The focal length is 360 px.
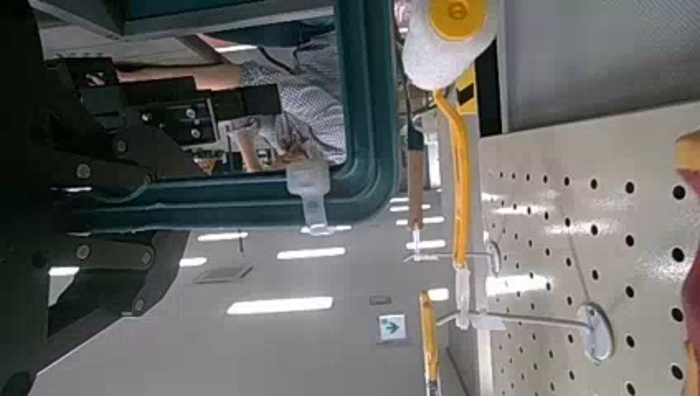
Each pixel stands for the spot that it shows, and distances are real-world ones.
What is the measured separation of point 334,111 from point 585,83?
0.83m

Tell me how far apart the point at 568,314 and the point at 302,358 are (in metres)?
2.95

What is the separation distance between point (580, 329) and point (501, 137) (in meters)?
0.19

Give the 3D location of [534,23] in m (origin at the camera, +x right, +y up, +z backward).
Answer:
(0.169, 0.167, -0.331)

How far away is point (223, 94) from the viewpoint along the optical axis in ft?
1.05

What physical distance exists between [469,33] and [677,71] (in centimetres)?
12.1

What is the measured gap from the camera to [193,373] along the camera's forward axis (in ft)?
9.45

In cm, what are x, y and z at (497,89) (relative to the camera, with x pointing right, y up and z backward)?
(17.0, 13.1, -41.6)

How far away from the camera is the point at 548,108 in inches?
12.55

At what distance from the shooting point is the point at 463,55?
0.18 m

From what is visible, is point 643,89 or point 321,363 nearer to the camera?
point 643,89

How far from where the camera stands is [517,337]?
0.36 meters

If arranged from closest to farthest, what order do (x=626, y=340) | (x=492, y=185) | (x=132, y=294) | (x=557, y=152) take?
(x=132, y=294)
(x=626, y=340)
(x=557, y=152)
(x=492, y=185)

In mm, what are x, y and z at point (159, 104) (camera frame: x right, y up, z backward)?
(-115, 58, -213)

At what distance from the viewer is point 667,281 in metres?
0.17

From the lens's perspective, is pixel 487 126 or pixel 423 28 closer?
pixel 423 28

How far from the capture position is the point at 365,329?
3090 millimetres

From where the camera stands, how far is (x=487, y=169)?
15.66 inches

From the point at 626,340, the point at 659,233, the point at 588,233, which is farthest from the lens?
the point at 588,233

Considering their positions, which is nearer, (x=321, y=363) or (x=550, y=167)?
(x=550, y=167)

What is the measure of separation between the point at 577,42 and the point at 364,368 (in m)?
2.84

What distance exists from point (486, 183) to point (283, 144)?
1.00 metres

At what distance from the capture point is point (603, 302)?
21.8 centimetres
